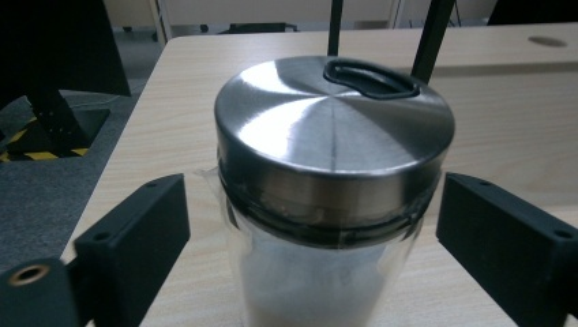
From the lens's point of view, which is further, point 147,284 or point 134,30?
point 134,30

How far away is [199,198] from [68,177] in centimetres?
113.4

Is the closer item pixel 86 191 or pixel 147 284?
pixel 147 284

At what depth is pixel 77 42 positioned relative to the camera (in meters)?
1.10

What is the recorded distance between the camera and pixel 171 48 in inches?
16.85

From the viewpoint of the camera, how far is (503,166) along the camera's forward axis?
24.6 cm

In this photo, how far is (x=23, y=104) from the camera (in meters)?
1.44

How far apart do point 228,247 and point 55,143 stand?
4.529ft

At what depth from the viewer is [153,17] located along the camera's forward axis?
55.38 inches

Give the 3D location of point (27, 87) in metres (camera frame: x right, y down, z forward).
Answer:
(-0.997, -0.291, 1.123)

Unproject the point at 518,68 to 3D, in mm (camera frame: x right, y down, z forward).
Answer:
(315, -130, 402)

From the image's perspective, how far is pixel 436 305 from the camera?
0.517 ft

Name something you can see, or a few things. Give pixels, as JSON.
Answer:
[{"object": "brushed steel lid", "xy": [334, 128]}]

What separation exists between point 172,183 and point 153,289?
0.03 meters

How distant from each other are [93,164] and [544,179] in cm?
130.7

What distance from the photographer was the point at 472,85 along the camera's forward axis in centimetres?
36.0

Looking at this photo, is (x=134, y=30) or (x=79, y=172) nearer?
(x=79, y=172)

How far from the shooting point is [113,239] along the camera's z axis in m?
0.06
